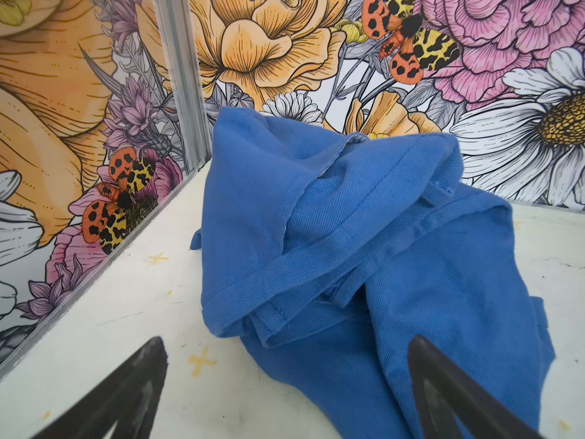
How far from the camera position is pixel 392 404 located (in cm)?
19.5

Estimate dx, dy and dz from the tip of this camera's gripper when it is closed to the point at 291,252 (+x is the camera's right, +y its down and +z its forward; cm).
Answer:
(0.1, -3.0, 5.1)

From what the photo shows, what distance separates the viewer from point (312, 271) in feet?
0.476

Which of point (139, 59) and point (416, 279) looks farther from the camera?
point (139, 59)

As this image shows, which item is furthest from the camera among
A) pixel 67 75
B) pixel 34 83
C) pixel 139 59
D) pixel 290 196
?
pixel 139 59

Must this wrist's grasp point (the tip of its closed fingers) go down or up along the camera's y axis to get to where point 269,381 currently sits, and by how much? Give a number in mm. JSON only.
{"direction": "down", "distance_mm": 79}

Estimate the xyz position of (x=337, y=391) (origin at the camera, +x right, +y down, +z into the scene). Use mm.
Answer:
(35, 127, 200)

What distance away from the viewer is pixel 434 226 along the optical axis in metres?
0.199

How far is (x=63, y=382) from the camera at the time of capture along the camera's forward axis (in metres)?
0.202

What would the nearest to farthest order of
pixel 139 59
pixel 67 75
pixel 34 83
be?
pixel 34 83
pixel 67 75
pixel 139 59

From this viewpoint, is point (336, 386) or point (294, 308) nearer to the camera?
point (294, 308)

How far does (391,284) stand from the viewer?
0.195 meters

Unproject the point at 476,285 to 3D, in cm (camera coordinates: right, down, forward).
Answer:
(14.3, 4.8, 19.5)

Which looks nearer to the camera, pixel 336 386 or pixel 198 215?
pixel 336 386

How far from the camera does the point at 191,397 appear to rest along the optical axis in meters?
0.200

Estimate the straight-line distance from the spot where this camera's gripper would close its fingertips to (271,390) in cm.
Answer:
14.0

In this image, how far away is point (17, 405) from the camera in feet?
0.624

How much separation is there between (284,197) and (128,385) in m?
0.103

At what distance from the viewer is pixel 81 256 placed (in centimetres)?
31.6

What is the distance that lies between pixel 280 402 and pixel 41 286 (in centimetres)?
29.0

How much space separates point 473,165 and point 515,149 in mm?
60

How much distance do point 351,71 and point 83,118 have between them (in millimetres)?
379

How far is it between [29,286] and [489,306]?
0.438m

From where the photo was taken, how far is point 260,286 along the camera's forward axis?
0.148 meters

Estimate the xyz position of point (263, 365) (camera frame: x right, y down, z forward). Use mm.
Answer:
(-25, 116, 213)

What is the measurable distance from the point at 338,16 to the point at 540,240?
1.380 ft

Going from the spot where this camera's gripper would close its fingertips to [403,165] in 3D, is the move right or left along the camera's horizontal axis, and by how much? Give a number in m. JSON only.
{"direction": "right", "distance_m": 0.068}
